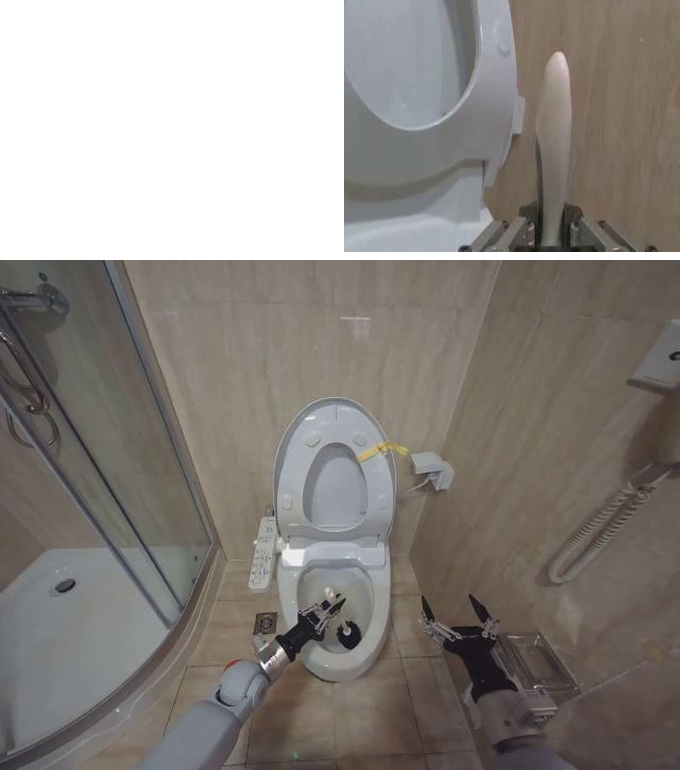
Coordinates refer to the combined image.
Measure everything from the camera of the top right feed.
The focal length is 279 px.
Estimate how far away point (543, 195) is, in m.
0.179
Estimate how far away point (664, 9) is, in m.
0.654
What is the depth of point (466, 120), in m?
0.438
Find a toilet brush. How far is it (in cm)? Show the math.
Pixel: (553, 142)
Edges: (538, 148), (570, 149)
Size in pixels = √((570 − 538)² + (149 − 148)²) = 32 px
True size ≈ 2.0 cm
Depth = focal length × true size / size in pixels = 279 × 2.0 / 32 = 17.4 cm
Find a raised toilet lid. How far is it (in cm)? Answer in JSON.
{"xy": [487, 27], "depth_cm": 46.2}
